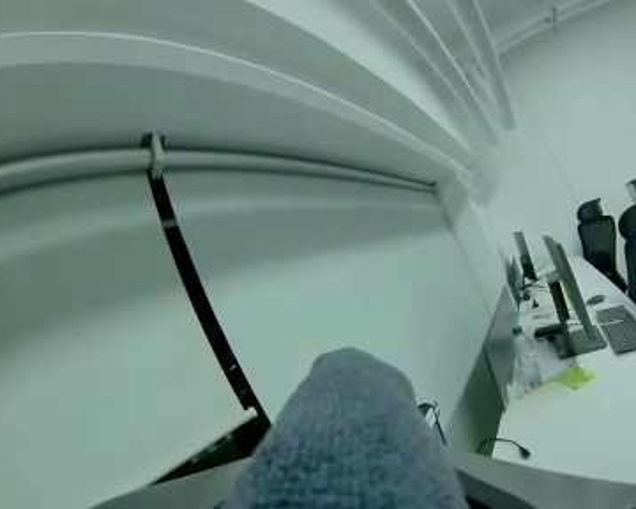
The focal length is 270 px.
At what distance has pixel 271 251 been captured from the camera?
0.67m

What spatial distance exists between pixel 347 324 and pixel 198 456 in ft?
1.59

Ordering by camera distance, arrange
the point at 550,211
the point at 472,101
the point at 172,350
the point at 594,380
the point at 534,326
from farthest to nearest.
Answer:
the point at 550,211 > the point at 472,101 > the point at 534,326 > the point at 594,380 > the point at 172,350

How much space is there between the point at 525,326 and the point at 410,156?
1.05 m

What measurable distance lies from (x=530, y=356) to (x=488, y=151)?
2.33 m

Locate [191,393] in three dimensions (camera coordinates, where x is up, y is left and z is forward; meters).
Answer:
(-0.232, 0.228, 0.411)

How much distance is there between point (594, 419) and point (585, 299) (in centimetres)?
92.3

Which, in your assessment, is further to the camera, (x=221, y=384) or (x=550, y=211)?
(x=550, y=211)

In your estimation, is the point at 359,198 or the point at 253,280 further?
the point at 359,198

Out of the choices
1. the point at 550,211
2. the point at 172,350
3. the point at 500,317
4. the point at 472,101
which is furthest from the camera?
the point at 550,211

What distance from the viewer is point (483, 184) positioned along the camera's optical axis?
2344 mm

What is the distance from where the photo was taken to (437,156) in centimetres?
145.8

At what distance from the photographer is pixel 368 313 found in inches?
31.20

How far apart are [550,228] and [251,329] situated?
2672 millimetres

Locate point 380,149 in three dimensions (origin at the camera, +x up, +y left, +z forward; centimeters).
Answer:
(43.6, -24.5, 106.7)

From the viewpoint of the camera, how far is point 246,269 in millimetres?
601

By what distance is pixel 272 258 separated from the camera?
662mm

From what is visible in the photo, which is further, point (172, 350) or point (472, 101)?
point (472, 101)

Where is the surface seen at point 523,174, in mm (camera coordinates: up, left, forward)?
(840, -1873, 2079)

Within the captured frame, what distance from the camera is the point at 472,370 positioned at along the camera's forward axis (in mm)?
1113

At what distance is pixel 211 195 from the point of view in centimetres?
63.3

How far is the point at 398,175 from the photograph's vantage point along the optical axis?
1410 mm

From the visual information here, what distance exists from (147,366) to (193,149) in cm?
50.8
